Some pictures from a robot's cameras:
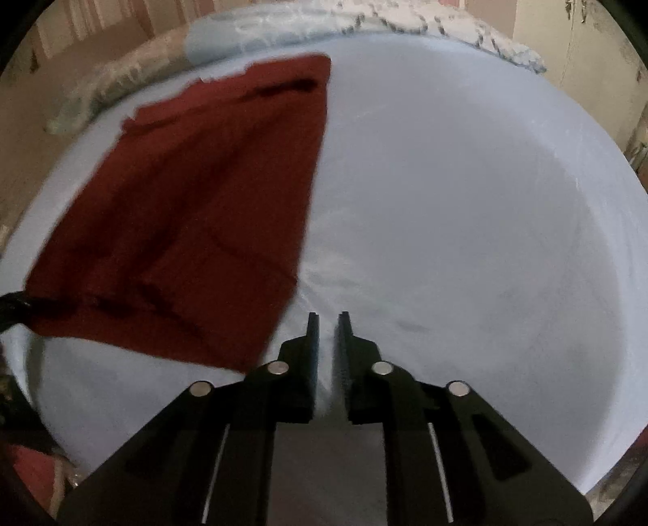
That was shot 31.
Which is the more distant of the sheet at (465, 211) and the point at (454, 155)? The point at (454, 155).
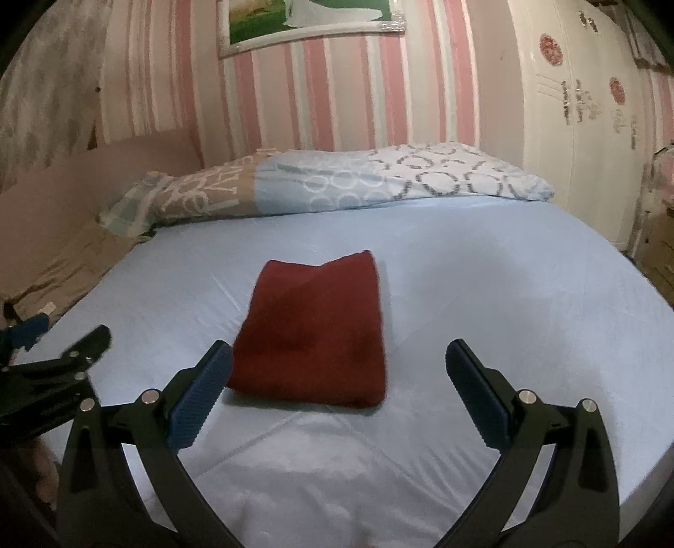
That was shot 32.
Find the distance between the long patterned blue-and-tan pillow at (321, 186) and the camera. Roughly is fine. Approx. 89 centimeters.
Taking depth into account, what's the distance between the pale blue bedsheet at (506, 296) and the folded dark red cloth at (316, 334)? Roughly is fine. Approx. 37 centimeters.
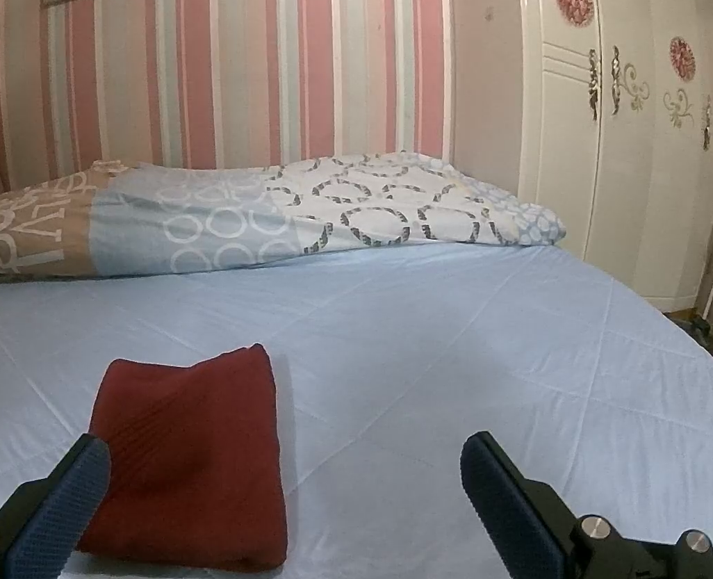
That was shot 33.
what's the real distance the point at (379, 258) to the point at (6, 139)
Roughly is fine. Approx. 183 centimeters.
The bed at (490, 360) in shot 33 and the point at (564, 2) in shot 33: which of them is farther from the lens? The point at (564, 2) in shot 33.
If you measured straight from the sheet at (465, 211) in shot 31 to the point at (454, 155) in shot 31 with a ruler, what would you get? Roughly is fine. Approx. 8 centimeters.
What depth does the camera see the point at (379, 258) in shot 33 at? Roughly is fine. Approx. 99 centimeters.
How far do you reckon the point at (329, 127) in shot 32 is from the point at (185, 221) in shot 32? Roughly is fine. Approx. 116 centimeters.
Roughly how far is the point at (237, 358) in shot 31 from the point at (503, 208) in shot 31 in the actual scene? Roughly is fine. Approx. 23 centimeters.
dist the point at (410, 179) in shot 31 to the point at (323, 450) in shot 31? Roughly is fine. Approx. 20 centimeters.
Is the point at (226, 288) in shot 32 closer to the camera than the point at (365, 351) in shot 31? No.
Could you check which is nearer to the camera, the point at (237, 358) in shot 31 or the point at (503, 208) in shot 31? The point at (237, 358) in shot 31.
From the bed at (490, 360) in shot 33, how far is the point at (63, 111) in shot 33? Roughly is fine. Approx. 194 centimeters.
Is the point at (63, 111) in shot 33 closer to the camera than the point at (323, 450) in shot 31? No.
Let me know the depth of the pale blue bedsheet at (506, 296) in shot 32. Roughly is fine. Approx. 43 centimeters.
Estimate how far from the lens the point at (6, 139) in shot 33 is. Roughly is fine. Approx. 143 centimeters.
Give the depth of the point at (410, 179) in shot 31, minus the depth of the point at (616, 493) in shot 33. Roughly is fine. -19 centimeters.
